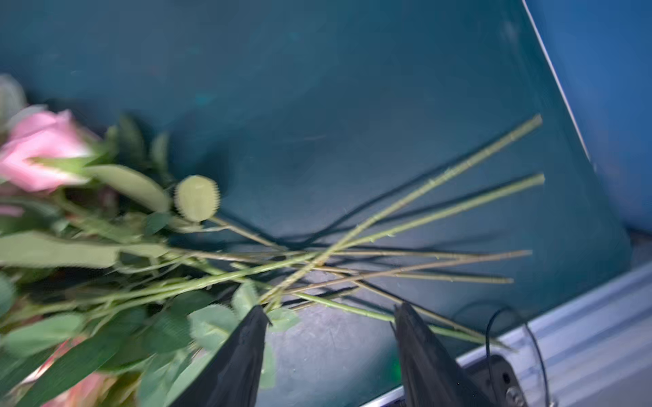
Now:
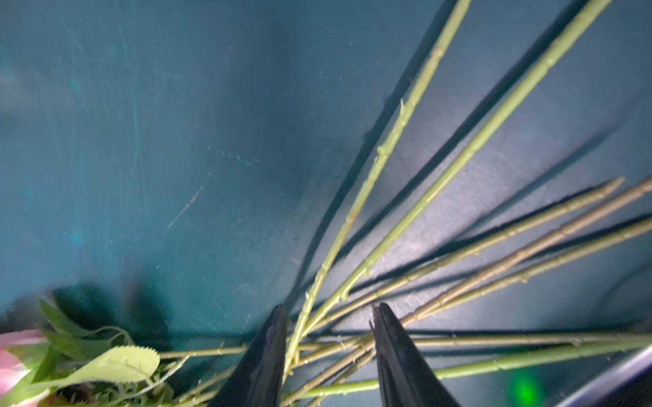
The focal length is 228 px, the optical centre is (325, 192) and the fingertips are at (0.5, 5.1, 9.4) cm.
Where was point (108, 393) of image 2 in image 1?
[130, 216]
